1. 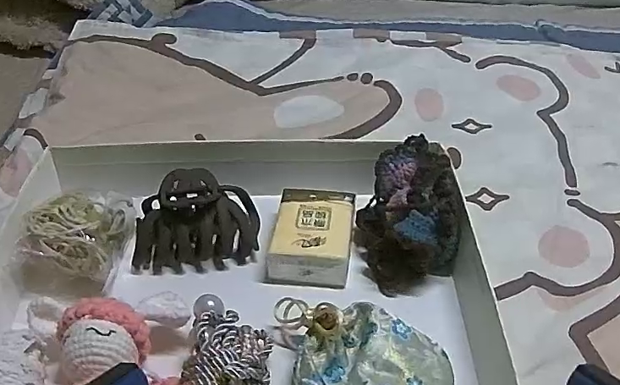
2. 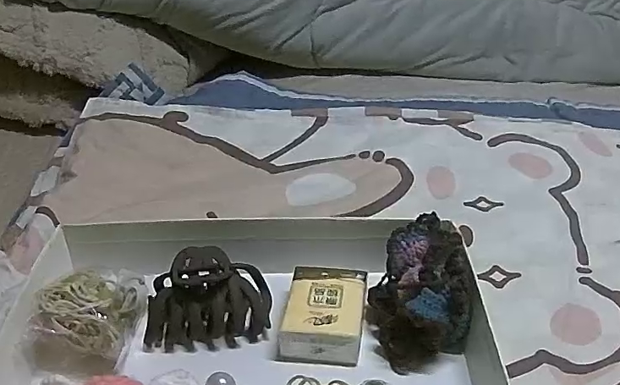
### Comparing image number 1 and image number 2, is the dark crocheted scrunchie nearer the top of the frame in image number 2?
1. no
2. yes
1.

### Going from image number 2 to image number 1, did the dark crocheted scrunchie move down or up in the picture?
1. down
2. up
2.

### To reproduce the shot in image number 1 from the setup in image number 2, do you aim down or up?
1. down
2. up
1.

